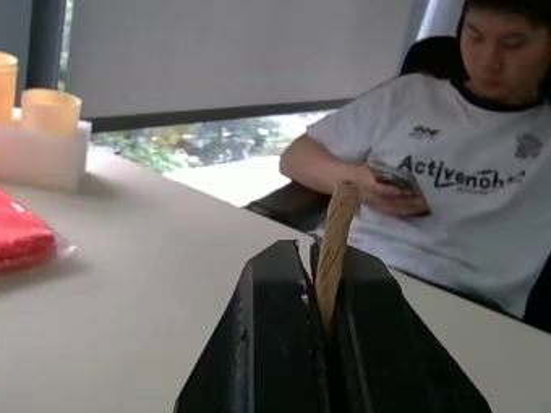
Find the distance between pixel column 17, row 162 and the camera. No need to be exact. 65 cm
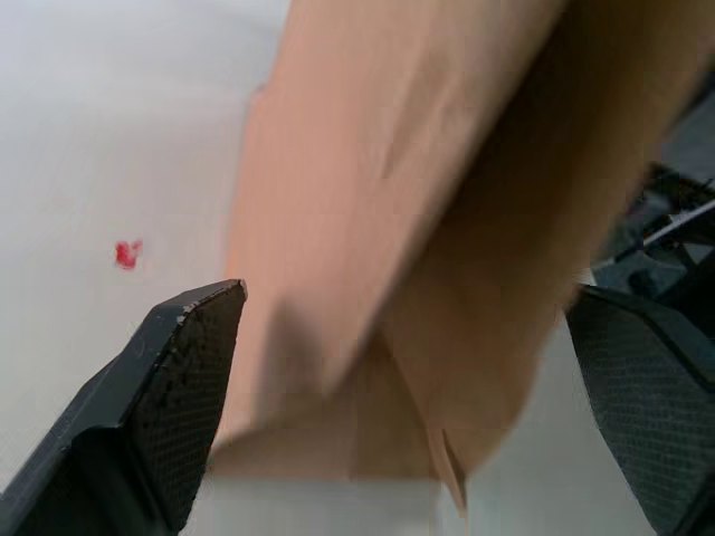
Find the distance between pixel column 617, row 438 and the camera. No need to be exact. 8 cm
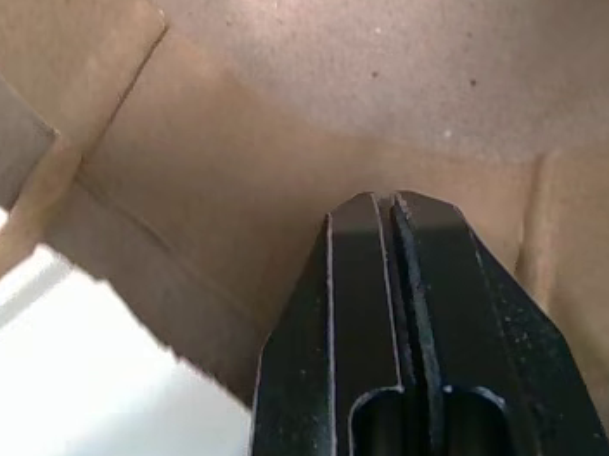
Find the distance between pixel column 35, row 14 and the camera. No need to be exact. 10 cm
